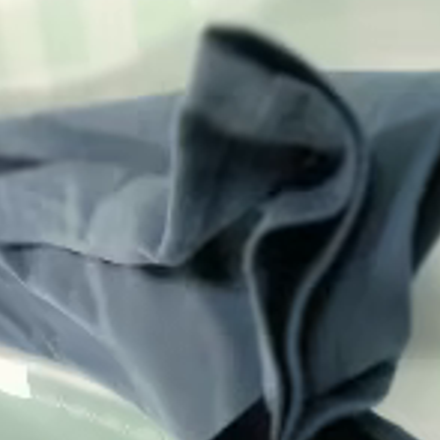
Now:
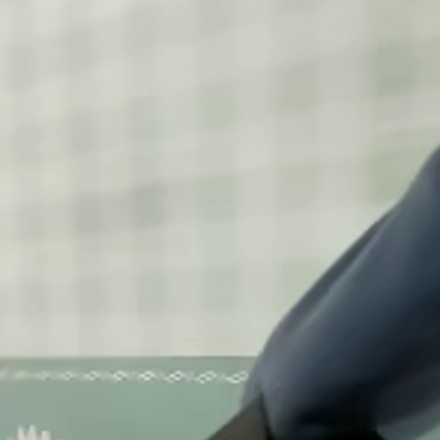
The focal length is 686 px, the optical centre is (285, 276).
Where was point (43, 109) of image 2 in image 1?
out of view
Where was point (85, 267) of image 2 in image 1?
out of view
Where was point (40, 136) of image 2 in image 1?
out of view
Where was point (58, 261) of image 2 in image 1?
out of view
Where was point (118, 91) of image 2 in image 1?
out of view
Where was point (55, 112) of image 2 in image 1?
out of view
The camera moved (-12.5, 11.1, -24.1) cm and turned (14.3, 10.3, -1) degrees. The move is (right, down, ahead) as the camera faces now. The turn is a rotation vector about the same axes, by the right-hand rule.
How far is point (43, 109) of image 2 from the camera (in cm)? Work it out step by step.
Same point in image 1: out of view, so can't triangulate
Depth by eye: about 70.7 cm
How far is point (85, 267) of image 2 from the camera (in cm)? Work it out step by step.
Same point in image 1: out of view, so can't triangulate
Depth by eye: about 69.4 cm
